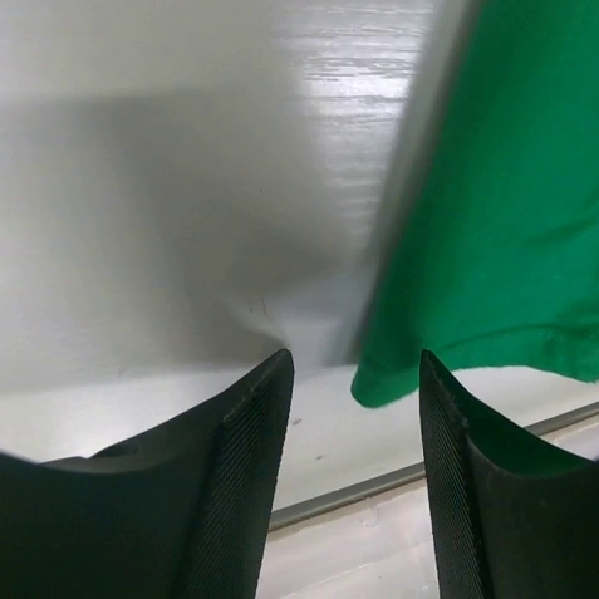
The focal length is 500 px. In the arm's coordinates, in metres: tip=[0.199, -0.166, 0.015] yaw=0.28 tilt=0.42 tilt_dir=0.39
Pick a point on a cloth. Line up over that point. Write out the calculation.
Cloth: at (597, 197)
Spot straight below the gripper: (341, 334)
Error right in the picture ≈ 0.079 m
Error up in the picture ≈ 0.036 m
Picture right, in the arm's axes = (cos(yaw), sin(yaw)) = (cos(0.28), sin(0.28)) = (0.961, 0.276)
Picture up, in the arm's axes = (-sin(yaw), cos(yaw)) = (-0.276, 0.961)
Move = error right × picture right + error up × picture up = 0.079 × (0.961, 0.276) + 0.036 × (-0.276, 0.961) = (0.066, 0.056) m
Goal = tip + move = (0.199, -0.166) + (0.066, 0.056) = (0.265, -0.110) m
Distance to move = √(0.066² + 0.056²) = 0.087 m
Already lined up (within 0.02 m)? 0.087 ≥ 0.02, so no
